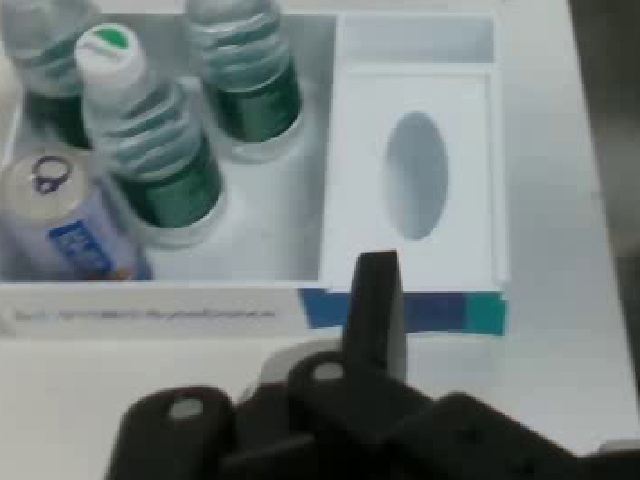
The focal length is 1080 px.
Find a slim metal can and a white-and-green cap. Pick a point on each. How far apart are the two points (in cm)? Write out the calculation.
Slim metal can: pixel (60, 218), depth: about 57.3 cm
White-and-green cap: pixel (108, 53), depth: about 55.5 cm
Difference in the image plane: about 9.1 cm
Depth difference = 57.3 - 55.5 = 1.8 cm
Straight-line distance = sqrt(difference in the image plane^2 + depth difference^2) = sqrt(9.1^2 + 1.8^2) = 9.3 cm
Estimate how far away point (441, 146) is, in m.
0.671
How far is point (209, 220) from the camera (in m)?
0.696
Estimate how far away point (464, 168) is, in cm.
66.4
